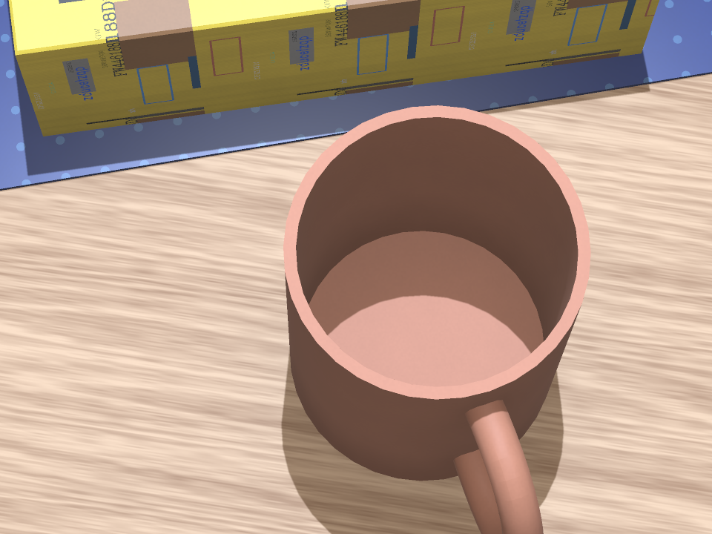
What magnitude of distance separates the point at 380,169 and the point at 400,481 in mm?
93

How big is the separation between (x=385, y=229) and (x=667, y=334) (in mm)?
84

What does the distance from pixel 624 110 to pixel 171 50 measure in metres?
0.136

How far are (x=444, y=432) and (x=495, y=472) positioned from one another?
28mm

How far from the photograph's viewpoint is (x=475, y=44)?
2.090 ft

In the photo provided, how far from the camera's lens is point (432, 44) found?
0.632 metres

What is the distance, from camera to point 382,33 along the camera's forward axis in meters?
0.619

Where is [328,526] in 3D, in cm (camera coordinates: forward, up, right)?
(62.4, -7.0, -0.8)

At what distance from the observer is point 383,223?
633 millimetres

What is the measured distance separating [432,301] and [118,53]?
0.366ft

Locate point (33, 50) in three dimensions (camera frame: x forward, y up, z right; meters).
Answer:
(0.595, 0.056, -0.083)

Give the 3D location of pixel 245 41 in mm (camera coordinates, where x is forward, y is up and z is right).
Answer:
(610, 59, -29)

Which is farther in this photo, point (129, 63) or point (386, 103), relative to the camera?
point (386, 103)

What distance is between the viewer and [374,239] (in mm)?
643

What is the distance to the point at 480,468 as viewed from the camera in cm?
60.2

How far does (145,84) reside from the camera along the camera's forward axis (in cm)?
62.8

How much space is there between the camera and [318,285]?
64.0cm

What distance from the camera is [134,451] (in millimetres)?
630
